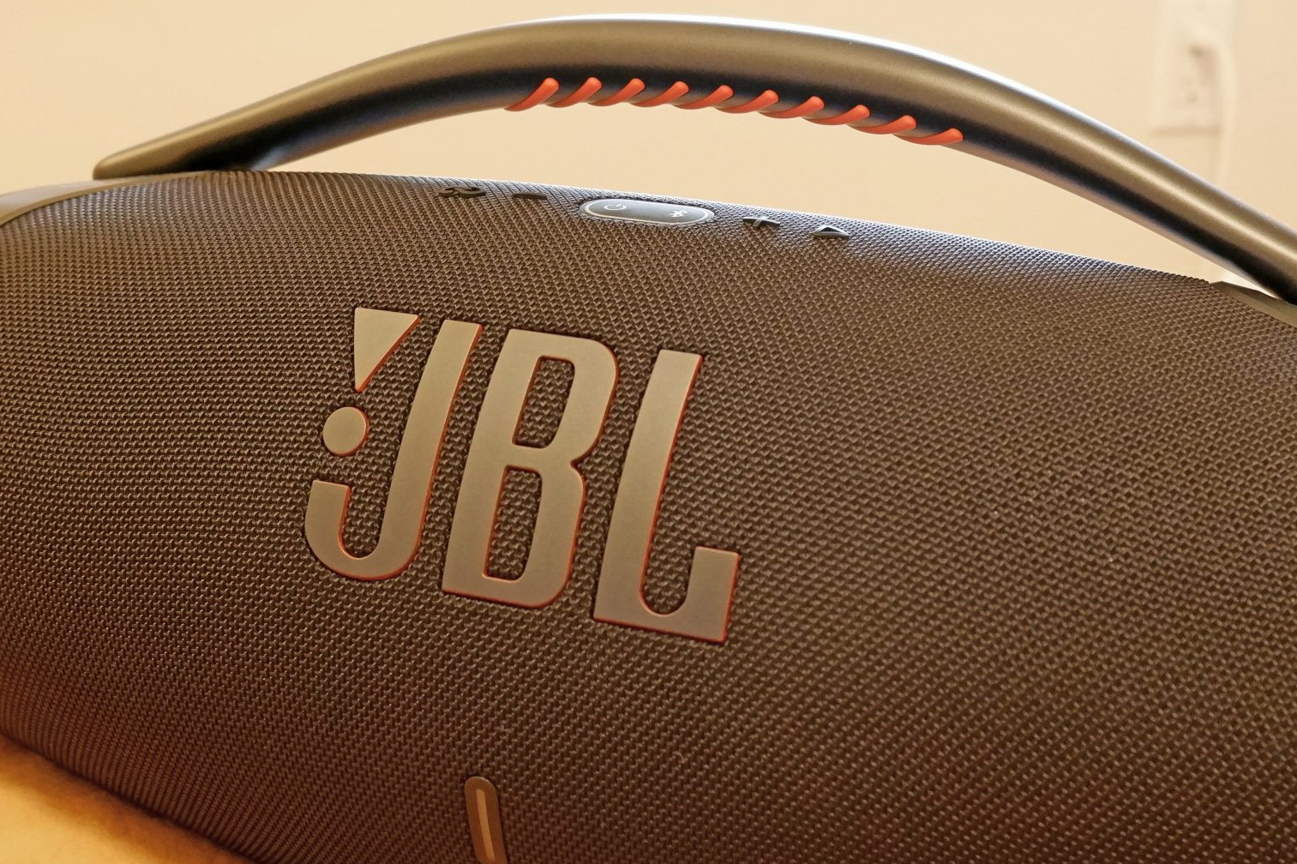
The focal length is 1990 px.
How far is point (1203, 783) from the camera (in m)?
0.48
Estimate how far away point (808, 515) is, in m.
0.50
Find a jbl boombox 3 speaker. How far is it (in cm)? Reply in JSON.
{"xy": [742, 557], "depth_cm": 49.8}
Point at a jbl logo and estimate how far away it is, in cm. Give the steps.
Location: (520, 459)
Edge pixels: (336, 411), (735, 555)
Span in pixels = √((735 - 336)² + (555 - 411)²) = 424 px
Real span ≈ 11.0 cm
Depth = focal length · real span / span in pixels = 1990 · 11.0 / 424 = 51.6 cm
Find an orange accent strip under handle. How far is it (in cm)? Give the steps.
Location: (742, 107)
Edge pixels: (513, 103), (962, 134)
Span in pixels = √((962 - 513)² + (134 - 103)²) = 450 px
Real span ≈ 13.4 cm
Depth = focal length · real span / span in pixels = 1990 · 13.4 / 450 = 59.3 cm
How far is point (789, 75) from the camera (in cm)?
58.3
